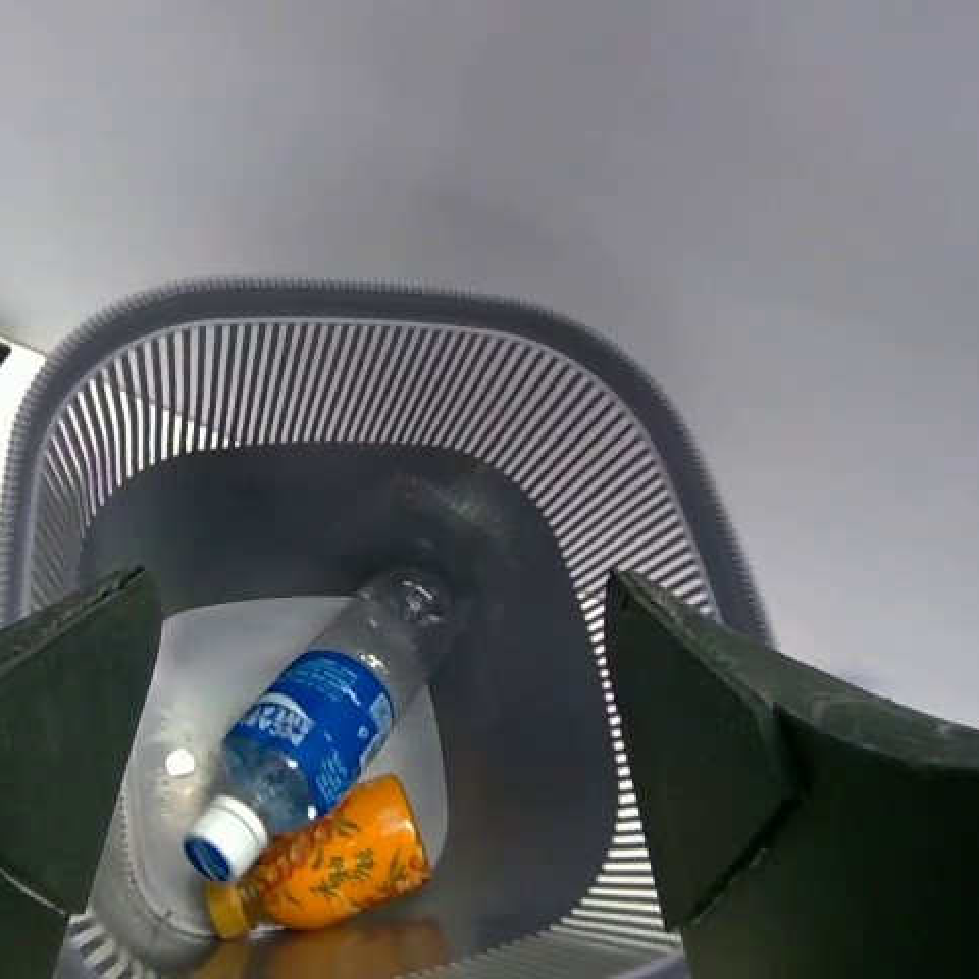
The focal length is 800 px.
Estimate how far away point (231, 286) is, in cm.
28.4
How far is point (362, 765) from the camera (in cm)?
43.0
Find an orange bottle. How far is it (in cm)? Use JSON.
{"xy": [362, 857], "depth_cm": 41.1}
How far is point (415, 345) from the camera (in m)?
0.327
